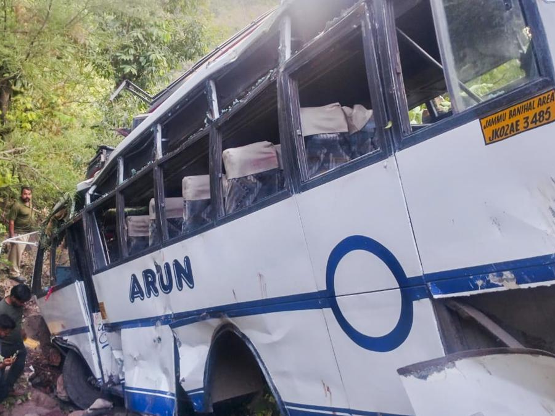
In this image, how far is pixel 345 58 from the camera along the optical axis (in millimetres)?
2968

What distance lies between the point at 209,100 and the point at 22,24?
465cm

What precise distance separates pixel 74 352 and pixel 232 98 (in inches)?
149

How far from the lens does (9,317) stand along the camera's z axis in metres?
5.56

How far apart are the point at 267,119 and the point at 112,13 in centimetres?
522

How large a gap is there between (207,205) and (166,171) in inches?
21.4

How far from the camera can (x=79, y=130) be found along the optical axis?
35.4 ft

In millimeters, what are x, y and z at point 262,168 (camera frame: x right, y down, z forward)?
(-91, -235, 3444)

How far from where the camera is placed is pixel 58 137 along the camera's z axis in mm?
9962

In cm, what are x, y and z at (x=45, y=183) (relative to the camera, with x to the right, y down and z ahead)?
(-339, -35, 830)

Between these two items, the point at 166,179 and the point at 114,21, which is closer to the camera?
the point at 166,179

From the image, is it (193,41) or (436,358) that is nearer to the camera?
(436,358)

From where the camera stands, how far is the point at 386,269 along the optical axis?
2.45 m

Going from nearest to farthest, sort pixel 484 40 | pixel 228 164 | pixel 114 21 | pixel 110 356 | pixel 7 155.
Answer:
pixel 484 40 → pixel 228 164 → pixel 110 356 → pixel 7 155 → pixel 114 21

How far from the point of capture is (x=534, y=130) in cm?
188

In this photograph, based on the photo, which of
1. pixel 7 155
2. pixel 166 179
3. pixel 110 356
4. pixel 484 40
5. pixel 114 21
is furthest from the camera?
pixel 114 21

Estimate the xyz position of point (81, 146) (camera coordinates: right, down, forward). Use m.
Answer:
(-3.30, -1.03, 9.59)

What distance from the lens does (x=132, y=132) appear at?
15.6 feet

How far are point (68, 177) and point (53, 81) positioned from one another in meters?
1.64

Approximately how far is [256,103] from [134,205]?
220 cm

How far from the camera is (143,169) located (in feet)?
14.4

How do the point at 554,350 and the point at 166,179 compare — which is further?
the point at 166,179

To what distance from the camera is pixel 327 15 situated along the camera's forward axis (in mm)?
3013
